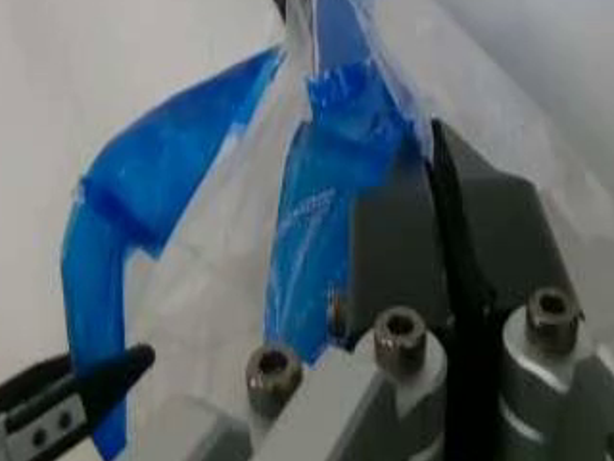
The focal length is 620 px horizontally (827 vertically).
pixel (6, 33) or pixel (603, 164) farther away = Pixel (6, 33).
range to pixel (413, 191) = 121 mm.
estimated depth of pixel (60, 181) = 641 mm.
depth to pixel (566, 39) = 406 mm.
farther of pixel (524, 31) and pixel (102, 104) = Pixel (102, 104).
